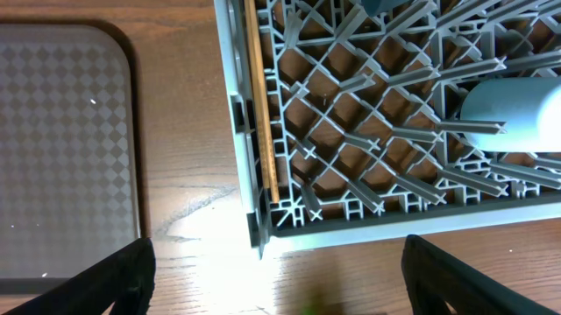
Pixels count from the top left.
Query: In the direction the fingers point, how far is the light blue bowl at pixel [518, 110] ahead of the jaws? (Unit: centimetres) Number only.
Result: 15.8
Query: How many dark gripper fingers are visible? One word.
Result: Two
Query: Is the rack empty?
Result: No, it holds items.
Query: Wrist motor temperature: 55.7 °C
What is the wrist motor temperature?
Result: 55.7 °C
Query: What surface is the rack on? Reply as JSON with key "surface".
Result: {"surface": "wood"}
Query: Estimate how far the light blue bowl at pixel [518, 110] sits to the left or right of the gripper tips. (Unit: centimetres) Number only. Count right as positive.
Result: +19.9
